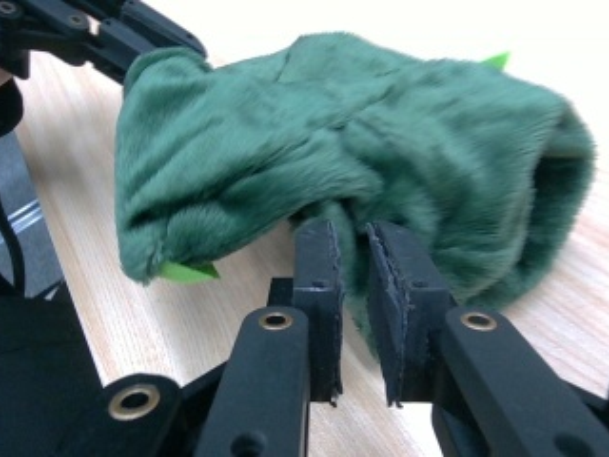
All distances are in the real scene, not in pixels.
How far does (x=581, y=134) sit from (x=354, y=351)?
10.8 cm

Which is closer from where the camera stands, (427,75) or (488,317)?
(488,317)

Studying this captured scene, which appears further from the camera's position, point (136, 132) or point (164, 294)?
point (164, 294)

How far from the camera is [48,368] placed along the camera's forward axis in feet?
0.650

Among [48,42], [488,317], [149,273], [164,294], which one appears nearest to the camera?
[488,317]

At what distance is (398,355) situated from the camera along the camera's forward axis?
73 mm

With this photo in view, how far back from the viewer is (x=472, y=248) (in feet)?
0.422

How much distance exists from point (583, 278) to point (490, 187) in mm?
68

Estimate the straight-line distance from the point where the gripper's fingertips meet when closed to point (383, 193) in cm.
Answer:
2.5

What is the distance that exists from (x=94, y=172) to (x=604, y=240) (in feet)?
0.927

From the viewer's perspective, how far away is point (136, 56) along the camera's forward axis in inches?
6.74

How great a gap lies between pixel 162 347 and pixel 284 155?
0.359 feet

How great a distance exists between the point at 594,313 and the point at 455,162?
0.083 metres

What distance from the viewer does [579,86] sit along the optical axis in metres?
0.217

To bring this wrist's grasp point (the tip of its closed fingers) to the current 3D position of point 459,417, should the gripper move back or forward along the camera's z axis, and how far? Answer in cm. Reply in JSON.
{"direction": "back", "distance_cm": 5.0}

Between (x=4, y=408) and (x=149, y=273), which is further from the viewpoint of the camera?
(x=4, y=408)

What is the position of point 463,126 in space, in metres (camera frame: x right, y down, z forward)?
(0.051, -0.033, 0.132)

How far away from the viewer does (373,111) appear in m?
0.140

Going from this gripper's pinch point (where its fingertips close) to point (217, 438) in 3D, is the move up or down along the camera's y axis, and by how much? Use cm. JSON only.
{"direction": "down", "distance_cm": 1.7}

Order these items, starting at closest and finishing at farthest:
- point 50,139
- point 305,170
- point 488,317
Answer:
point 488,317 → point 305,170 → point 50,139

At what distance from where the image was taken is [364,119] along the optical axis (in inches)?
5.42

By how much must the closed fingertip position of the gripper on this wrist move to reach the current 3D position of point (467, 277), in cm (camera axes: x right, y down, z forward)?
(4.0, 0.9, 1.7)

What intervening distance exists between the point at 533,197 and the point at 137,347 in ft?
0.579

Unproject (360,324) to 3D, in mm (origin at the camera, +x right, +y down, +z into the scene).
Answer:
(20, 34, 148)

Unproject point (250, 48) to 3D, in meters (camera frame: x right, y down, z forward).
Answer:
(-0.041, -0.136, 0.314)

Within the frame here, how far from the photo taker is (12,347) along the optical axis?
20.5 cm

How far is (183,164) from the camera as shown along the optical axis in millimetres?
132
